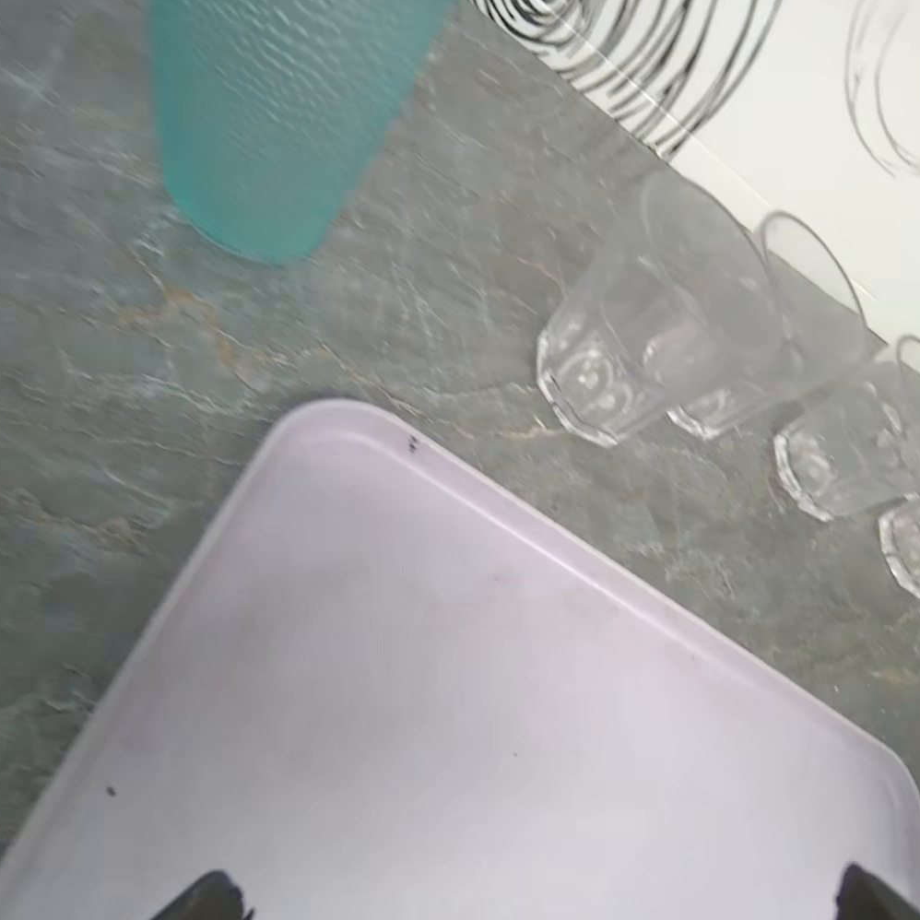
For the slowest grab of the tall teal dimpled tumbler near 285,65, should the gripper parked at the right or left edge of the picture be used?
Right
With pixel x increasing to the right, is the tall teal dimpled tumbler near 285,65's x-coordinate minus the image centre's x negative or positive?
Negative
